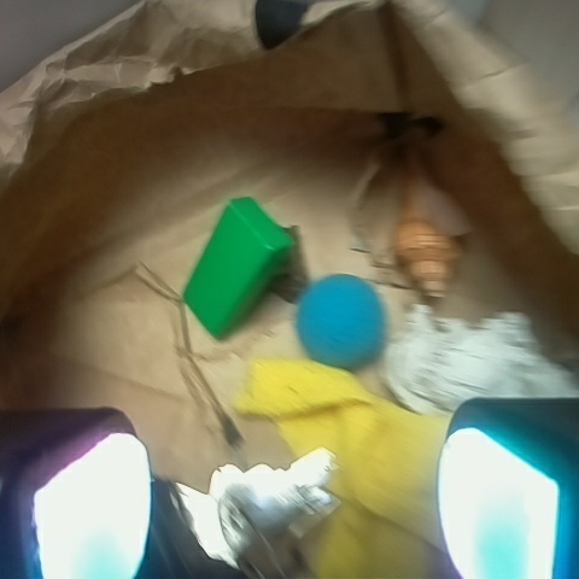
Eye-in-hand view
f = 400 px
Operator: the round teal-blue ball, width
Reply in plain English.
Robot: Around 4.0 cm across.
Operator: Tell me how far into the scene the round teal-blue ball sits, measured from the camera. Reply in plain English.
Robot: About 16.9 cm from the camera.
